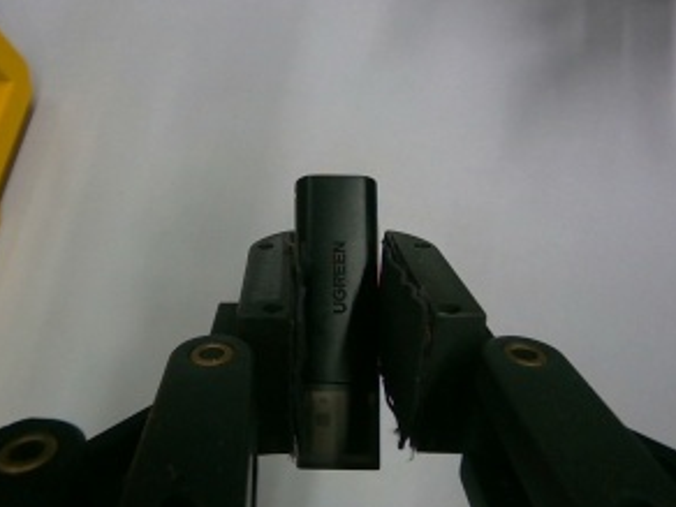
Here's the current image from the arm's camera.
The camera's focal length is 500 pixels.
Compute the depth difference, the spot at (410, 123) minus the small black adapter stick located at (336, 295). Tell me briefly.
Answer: Around 14.8 cm, I think.
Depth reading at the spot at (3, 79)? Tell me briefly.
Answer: Looks like 22.3 cm.
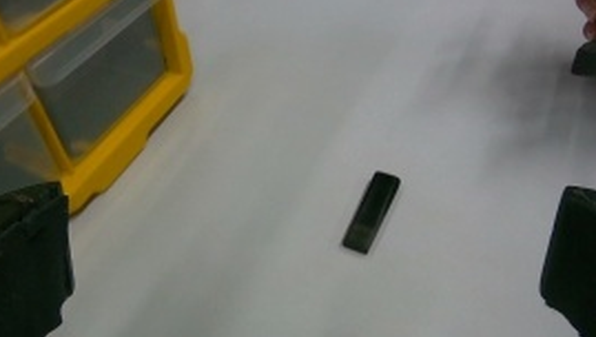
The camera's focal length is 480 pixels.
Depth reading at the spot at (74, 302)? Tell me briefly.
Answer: Looks like 26.4 cm.
